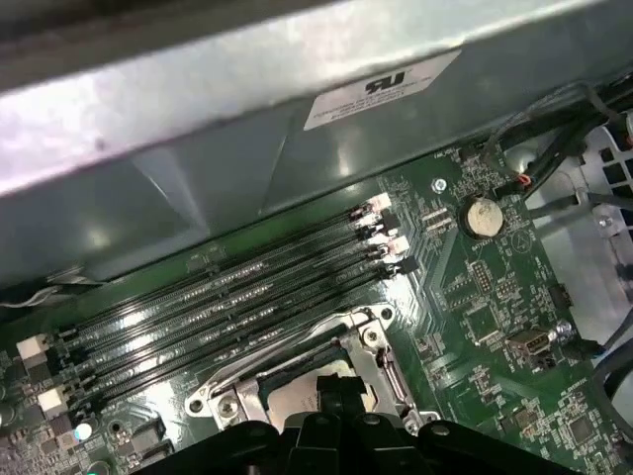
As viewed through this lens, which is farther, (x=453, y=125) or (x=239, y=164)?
(x=453, y=125)

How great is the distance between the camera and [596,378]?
193 millimetres

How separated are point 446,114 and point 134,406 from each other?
16.7 centimetres

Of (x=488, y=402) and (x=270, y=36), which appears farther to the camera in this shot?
(x=488, y=402)

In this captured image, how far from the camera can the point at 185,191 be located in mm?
94

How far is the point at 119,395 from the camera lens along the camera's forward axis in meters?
0.162

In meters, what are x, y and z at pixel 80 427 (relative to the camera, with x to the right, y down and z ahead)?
(-0.092, 0.073, 0.151)

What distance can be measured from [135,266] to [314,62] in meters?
0.136

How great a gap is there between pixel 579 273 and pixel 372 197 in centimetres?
14.0

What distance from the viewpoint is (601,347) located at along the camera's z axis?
0.187m

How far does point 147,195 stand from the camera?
8.6 cm

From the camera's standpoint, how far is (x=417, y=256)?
195 millimetres

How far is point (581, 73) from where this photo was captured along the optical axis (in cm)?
15.2

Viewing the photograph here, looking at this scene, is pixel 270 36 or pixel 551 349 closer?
pixel 270 36

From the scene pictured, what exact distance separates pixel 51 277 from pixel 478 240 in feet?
0.626

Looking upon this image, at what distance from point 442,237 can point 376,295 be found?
4.6 centimetres

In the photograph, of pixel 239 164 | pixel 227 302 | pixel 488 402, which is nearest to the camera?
pixel 239 164

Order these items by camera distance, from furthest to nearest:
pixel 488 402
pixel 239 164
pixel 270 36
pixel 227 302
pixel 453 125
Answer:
pixel 488 402 → pixel 227 302 → pixel 453 125 → pixel 239 164 → pixel 270 36

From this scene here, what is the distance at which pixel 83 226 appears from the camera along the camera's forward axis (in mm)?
93

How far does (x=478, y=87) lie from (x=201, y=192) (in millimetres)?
81

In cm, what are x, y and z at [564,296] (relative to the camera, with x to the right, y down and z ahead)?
(13.2, 2.9, 20.6)

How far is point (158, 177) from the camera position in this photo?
78 millimetres

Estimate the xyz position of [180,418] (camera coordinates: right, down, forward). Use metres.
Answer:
(-0.058, 0.075, 0.167)
